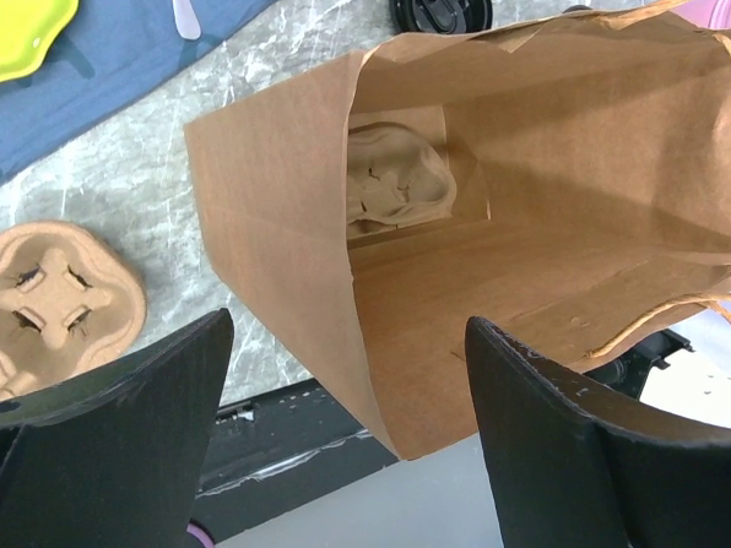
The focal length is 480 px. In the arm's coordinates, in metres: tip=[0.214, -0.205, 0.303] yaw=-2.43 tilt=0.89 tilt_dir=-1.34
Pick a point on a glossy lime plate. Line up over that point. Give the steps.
Glossy lime plate: at (26, 6)
Where the gripper would land: (338, 319)
Gap right in the picture ≈ -0.100 m
Gap up in the picture ≈ 0.167 m
Picture right, in the arm's axes = (cos(yaw), sin(yaw)) = (cos(-2.43), sin(-2.43)) = (-0.757, -0.653)
Picture up, in the arm's axes = (-sin(yaw), cos(yaw)) = (0.653, -0.757)
Move = gap right × picture right + gap up × picture up = -0.100 × (-0.757, -0.653) + 0.167 × (0.653, -0.757) = (0.185, -0.061) m
New position = tip + move = (0.214, -0.205) + (0.185, -0.061) = (0.399, -0.266) m
Length of the move = √(0.185² + (-0.061)²) = 0.195 m
Lined up to begin with (within 0.02 m)? 0.195 ≥ 0.02, so no
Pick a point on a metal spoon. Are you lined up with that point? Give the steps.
Metal spoon: at (187, 21)
Where the gripper would land: (338, 319)
Gap right in the picture ≈ 0.002 m
Gap up in the picture ≈ 0.179 m
Picture right, in the arm's axes = (cos(yaw), sin(yaw)) = (cos(-2.43), sin(-2.43)) = (-0.757, -0.653)
Picture up, in the arm's axes = (-sin(yaw), cos(yaw)) = (0.653, -0.757)
Move = gap right × picture right + gap up × picture up = 0.002 × (-0.757, -0.653) + 0.179 × (0.653, -0.757) = (0.115, -0.137) m
New position = tip + move = (0.214, -0.205) + (0.115, -0.137) = (0.329, -0.342) m
Length of the move = √(0.115² + (-0.137)²) = 0.179 m
Lined up (within 0.02 m)? 0.179 ≥ 0.02, so no
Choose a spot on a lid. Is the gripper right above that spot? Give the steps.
Lid: at (432, 0)
Where the gripper would land: (338, 319)
Gap right in the picture ≈ 0.218 m
Gap up in the picture ≈ 0.229 m
Picture right, in the arm's axes = (cos(yaw), sin(yaw)) = (cos(-2.43), sin(-2.43)) = (-0.757, -0.653)
Picture up, in the arm's axes = (-sin(yaw), cos(yaw)) = (0.653, -0.757)
Move = gap right × picture right + gap up × picture up = 0.218 × (-0.757, -0.653) + 0.229 × (0.653, -0.757) = (-0.015, -0.316) m
New position = tip + move = (0.214, -0.205) + (-0.015, -0.316) = (0.199, -0.521) m
Length of the move = √((-0.015)² + (-0.316)²) = 0.316 m
Lined up (within 0.02 m)? 0.316 ≥ 0.02, so no
